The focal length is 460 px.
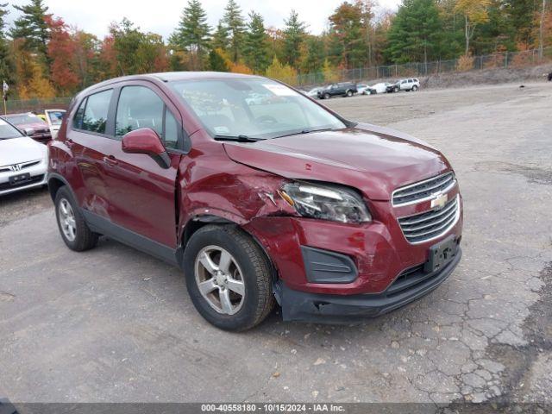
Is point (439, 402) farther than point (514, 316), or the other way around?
point (514, 316)

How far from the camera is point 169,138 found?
3607 millimetres

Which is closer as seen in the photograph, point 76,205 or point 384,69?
point 76,205

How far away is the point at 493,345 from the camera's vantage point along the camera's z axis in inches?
118

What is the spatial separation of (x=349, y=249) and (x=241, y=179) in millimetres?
833

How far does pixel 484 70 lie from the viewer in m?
56.3

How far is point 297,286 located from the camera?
112 inches

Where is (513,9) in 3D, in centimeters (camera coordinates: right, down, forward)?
(3376, -2800, 6594)

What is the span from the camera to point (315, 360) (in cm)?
297

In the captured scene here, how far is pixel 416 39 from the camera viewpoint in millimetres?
68562

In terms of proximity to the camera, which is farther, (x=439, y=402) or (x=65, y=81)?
(x=65, y=81)

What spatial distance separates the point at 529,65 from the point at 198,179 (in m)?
60.3

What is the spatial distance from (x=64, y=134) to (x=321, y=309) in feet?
12.3

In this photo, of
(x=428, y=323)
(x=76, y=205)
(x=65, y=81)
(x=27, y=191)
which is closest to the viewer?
(x=428, y=323)

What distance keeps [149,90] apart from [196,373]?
2.34 metres

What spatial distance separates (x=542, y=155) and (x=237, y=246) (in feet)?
25.9

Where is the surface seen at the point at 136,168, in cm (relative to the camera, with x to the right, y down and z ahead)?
(-114, -32, 381)

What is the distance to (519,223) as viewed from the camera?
5234mm

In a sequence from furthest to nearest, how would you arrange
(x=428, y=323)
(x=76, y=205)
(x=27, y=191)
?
1. (x=27, y=191)
2. (x=76, y=205)
3. (x=428, y=323)

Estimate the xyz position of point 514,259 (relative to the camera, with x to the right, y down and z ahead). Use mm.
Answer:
(2216, 485, 4312)

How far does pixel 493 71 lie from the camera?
54062 mm

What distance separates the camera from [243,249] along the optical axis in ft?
9.71

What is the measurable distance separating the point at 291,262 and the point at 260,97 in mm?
1868
